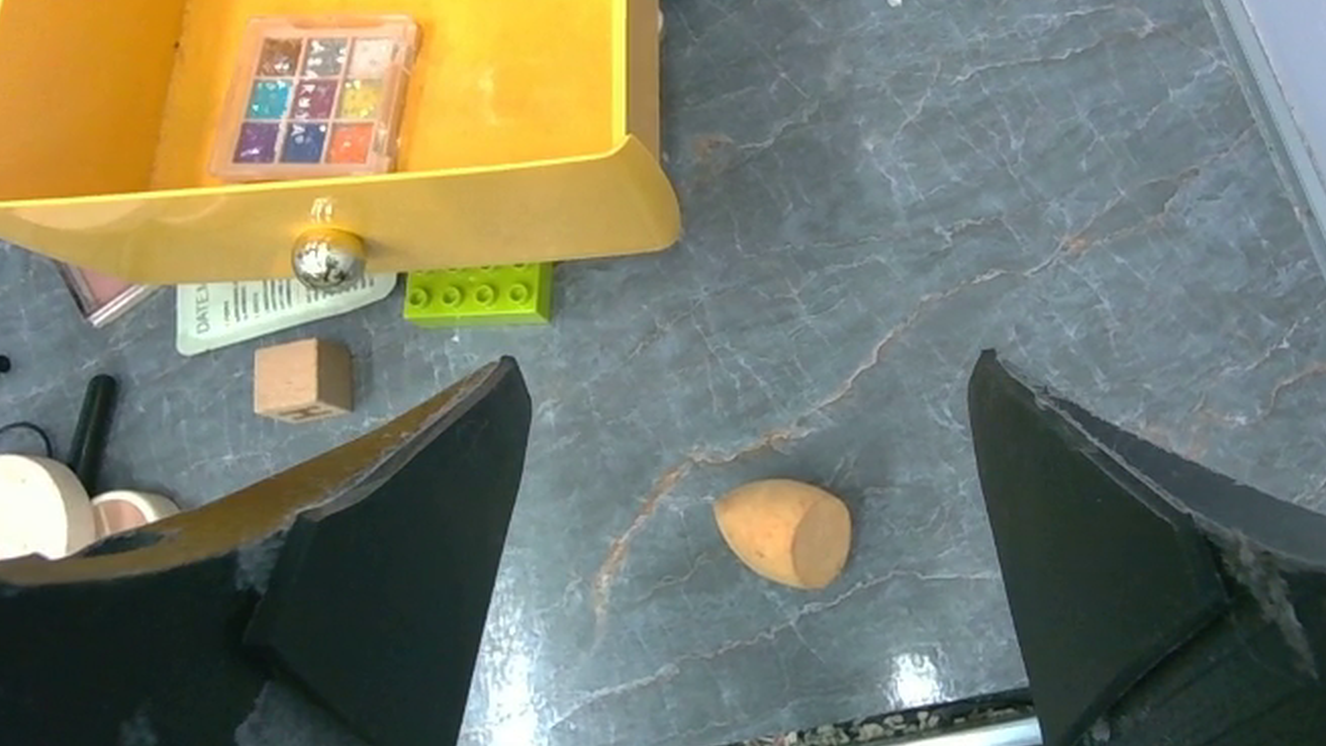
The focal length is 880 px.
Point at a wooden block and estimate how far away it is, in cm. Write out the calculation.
Pixel: (302, 379)
Edge pixels: (304, 340), (304, 421)
Size in pixels = 421 - 340 = 81 px
Real size: about 3.7 cm
Distance from the camera = focal length * real size / size in pixels = 880 * 3.7 / 81 = 40.2 cm
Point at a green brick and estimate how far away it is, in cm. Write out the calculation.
Pixel: (480, 292)
Edge pixels: (404, 296), (552, 293)
Size in pixels = sqrt((552 - 404)^2 + (296 - 293)^2) = 148 px
Real size: about 6.9 cm
Distance from the camera = focal length * real size / size in pixels = 880 * 6.9 / 148 = 41.0 cm
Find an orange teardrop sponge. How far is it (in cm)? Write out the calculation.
Pixel: (785, 532)
Edge pixels: (722, 534), (851, 534)
Size in pixels = 851 - 722 = 129 px
Real size: about 5.2 cm
Distance from the camera = focal length * real size / size in pixels = 880 * 5.2 / 129 = 35.5 cm
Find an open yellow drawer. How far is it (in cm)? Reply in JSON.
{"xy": [304, 215], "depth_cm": 27.7}
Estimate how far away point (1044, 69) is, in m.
0.430
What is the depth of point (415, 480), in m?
0.099
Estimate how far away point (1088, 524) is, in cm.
9.7
